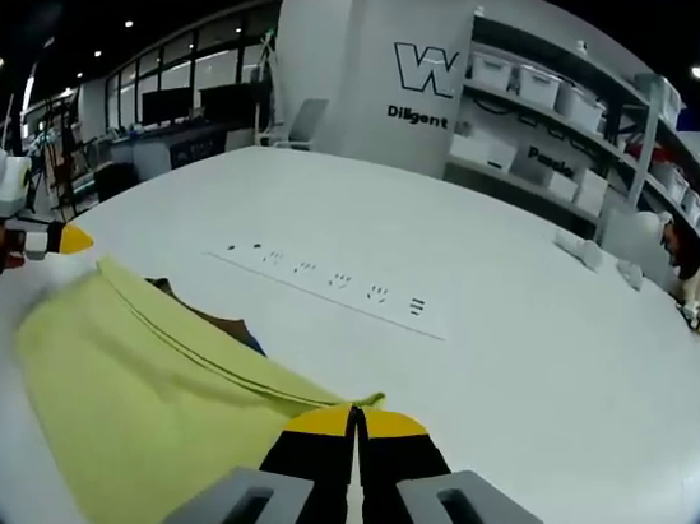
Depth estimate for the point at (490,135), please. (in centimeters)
163.0 cm.

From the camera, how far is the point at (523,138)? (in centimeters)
179.1 cm.

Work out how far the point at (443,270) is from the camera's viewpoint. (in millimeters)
325 mm.

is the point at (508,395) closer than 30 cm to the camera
Yes.

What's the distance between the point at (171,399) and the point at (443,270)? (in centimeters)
31.6 cm.

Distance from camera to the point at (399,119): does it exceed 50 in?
Yes.

